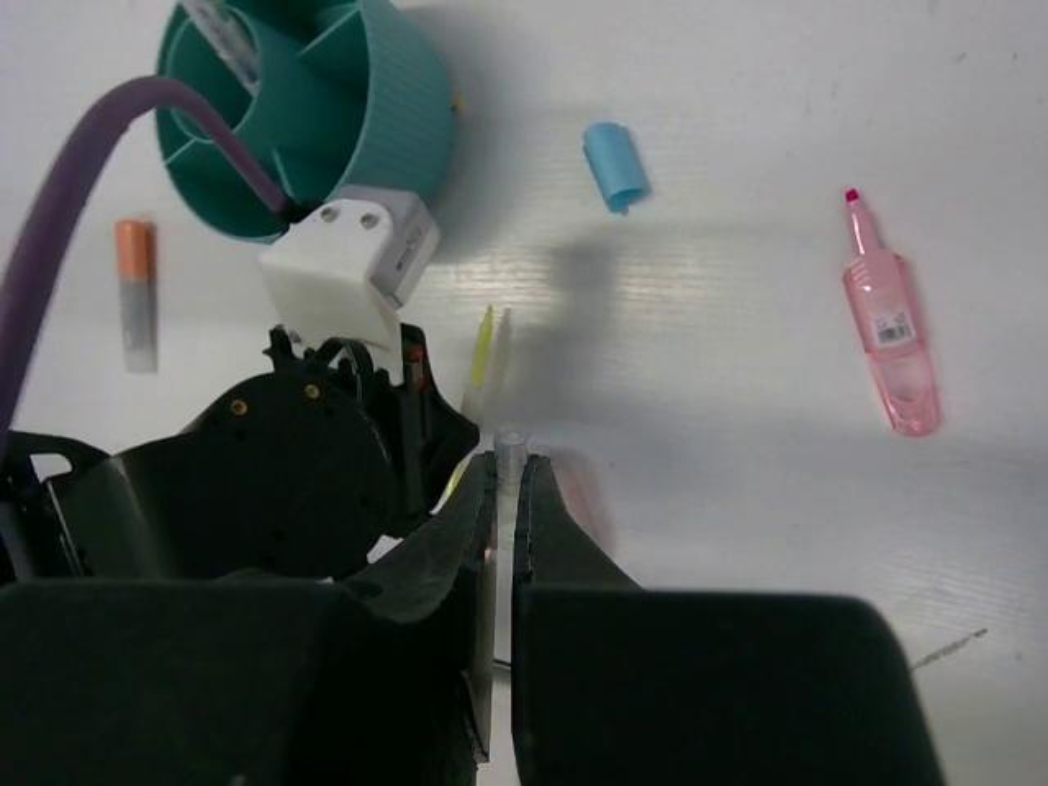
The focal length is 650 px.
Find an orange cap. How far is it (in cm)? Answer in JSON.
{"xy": [133, 233], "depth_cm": 48.0}
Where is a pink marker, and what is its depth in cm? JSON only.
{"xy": [878, 285], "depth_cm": 29.2}
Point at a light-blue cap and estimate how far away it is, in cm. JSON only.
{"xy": [609, 148], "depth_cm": 32.8}
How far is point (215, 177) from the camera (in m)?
0.37
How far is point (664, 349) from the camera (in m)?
0.34
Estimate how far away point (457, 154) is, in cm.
38.2
